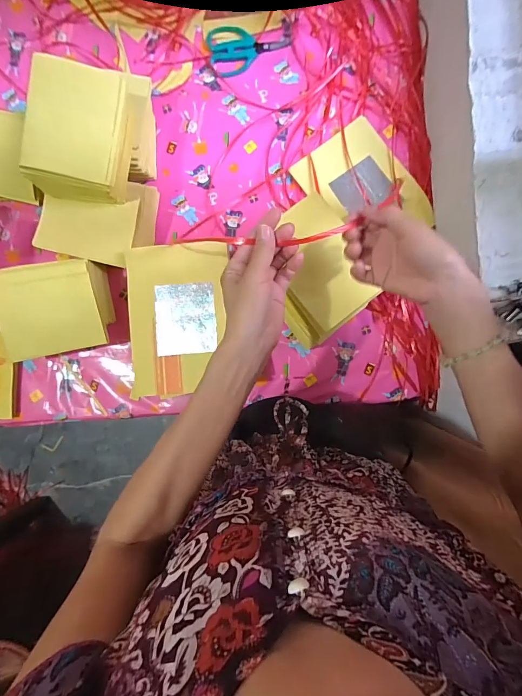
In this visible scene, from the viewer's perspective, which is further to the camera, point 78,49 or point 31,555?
point 31,555

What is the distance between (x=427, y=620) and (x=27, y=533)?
1653 mm

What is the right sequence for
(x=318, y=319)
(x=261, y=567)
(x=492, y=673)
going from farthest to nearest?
(x=318, y=319) → (x=261, y=567) → (x=492, y=673)

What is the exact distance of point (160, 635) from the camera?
0.622 ft

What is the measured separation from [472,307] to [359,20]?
0.62 meters

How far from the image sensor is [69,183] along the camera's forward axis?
0.51m

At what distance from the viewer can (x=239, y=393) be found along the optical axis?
1.102 ft

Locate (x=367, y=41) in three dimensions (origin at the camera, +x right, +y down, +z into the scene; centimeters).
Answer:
(18.9, -54.1, 62.4)

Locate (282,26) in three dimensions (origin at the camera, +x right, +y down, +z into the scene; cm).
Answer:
(3.8, -57.3, 62.9)

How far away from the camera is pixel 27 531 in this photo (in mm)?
1374

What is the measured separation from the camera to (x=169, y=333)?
0.54m

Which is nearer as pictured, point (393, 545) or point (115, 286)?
point (393, 545)

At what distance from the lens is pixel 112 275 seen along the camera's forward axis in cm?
64.0

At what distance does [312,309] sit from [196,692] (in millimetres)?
384

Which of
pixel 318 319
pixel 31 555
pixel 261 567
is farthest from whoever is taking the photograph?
pixel 31 555

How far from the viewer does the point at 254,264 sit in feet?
1.12

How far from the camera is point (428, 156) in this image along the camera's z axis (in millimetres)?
616

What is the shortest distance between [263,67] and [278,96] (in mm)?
59

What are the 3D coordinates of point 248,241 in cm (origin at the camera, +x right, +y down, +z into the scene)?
(-1.2, -10.9, 36.0)

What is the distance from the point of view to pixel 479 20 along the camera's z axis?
504 millimetres

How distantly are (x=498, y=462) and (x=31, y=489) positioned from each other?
5.223 feet

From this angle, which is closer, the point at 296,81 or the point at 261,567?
the point at 261,567

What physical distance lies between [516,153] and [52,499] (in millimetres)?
1757
